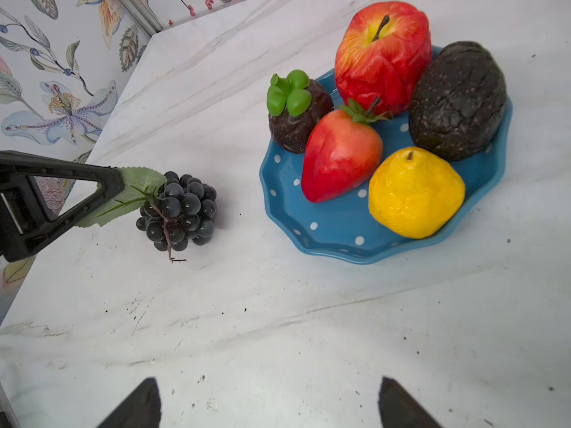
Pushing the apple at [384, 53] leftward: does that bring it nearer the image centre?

Yes.

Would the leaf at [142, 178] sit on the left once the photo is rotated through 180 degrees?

No.

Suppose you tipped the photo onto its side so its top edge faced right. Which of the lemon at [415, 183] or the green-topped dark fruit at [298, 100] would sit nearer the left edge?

The lemon.

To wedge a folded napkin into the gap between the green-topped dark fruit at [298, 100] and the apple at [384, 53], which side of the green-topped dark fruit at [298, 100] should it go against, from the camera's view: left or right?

Right.

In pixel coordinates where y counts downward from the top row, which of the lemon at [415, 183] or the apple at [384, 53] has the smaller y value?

The apple.

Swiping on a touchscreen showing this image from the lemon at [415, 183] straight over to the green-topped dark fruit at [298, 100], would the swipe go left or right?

Left.

